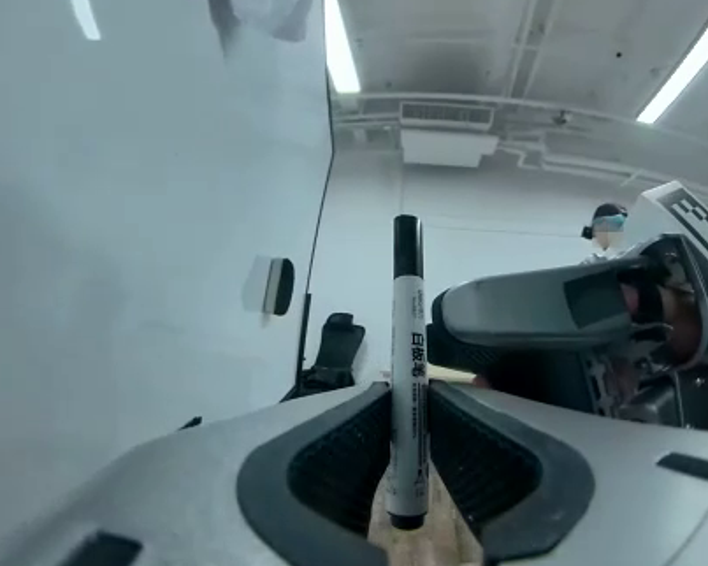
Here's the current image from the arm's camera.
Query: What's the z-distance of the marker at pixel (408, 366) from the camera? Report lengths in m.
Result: That's 0.108 metres.
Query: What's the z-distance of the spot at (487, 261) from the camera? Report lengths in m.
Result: That's 2.705 metres.
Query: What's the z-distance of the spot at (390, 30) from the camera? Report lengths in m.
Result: That's 1.744 metres.
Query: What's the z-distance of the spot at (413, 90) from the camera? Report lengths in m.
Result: That's 2.376 metres.
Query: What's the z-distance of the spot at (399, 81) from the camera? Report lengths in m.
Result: That's 2.295 metres.
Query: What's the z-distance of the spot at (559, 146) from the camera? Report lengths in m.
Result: That's 2.306 metres.
